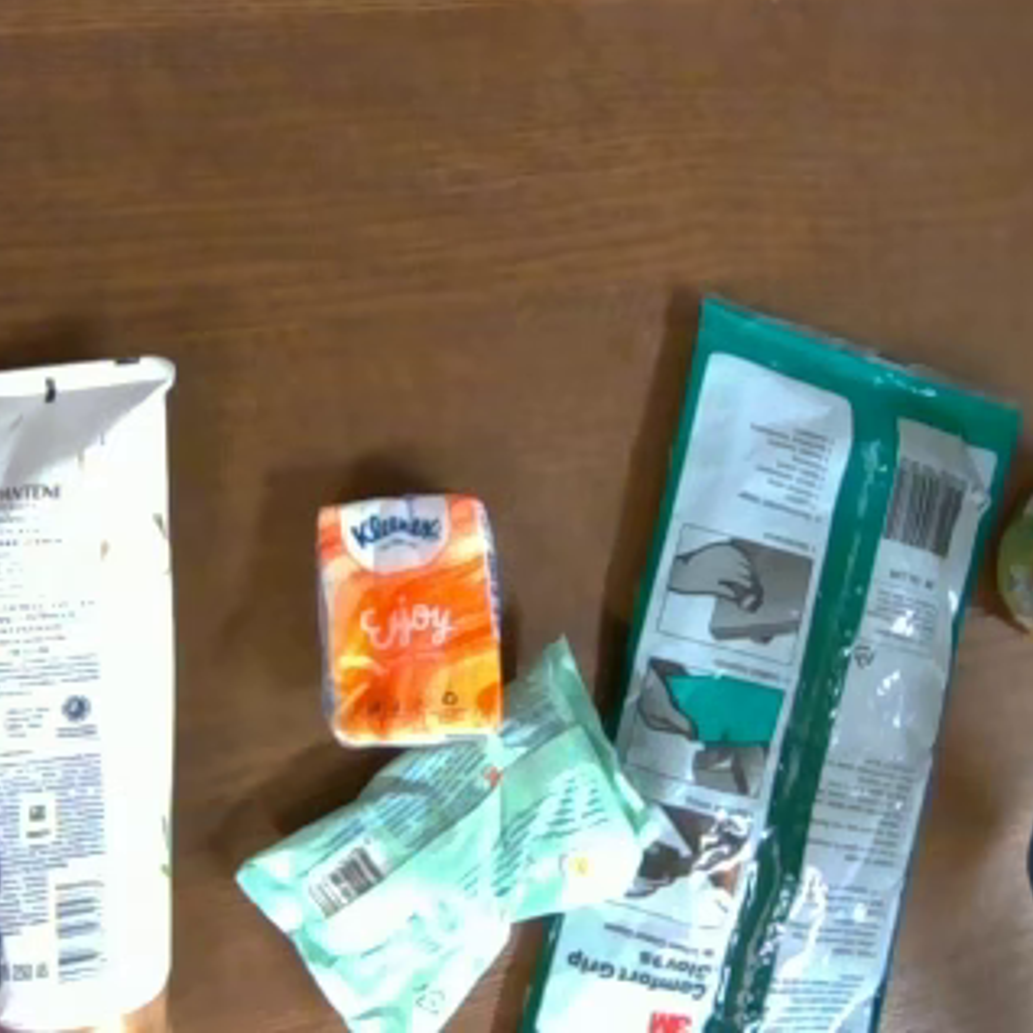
Prompt: Estimate the distance that separates the small orange carton at x=410, y=612 and the soft light green packet at x=492, y=836. Use centimeters.
Response: 7.5 cm

Prompt: I'm curious how wide the small orange carton at x=410, y=612 is. Use centimeters.
Response: 5.5 cm

Prompt: What's the depth of the soft light green packet at x=492, y=836 in this frame in centimeters?
Response: 33.1 cm

Prompt: Looking at this photo, what's the depth of the white tube at x=56, y=430 in centimeters?
Response: 31.1 cm

